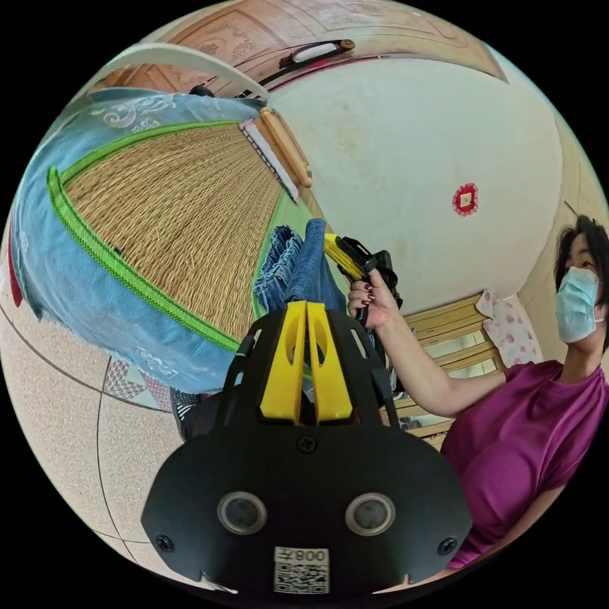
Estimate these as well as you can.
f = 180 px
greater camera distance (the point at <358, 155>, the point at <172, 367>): the point at <358, 155>
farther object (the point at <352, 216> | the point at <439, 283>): the point at <439, 283>
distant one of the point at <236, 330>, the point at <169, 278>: the point at <236, 330>
